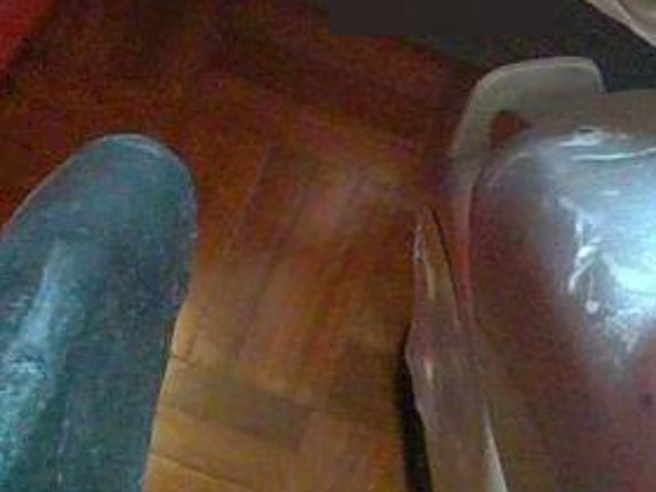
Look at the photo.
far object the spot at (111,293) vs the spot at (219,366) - the spot at (219,366)
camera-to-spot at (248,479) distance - 22.4 in
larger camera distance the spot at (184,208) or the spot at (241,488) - the spot at (241,488)
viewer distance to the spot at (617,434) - 3.9 in
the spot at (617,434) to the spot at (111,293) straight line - 2.2 in
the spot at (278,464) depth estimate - 22.4 in
